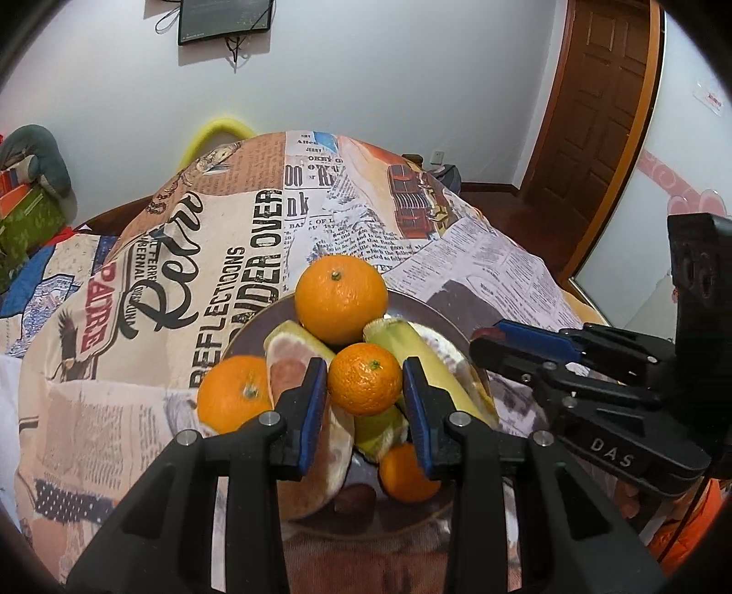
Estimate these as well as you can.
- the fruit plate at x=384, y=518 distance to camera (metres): 0.125
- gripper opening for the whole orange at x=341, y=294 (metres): 0.058
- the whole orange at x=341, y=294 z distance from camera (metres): 0.183
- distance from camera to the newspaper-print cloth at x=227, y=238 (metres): 0.338
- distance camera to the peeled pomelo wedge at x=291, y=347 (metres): 0.131
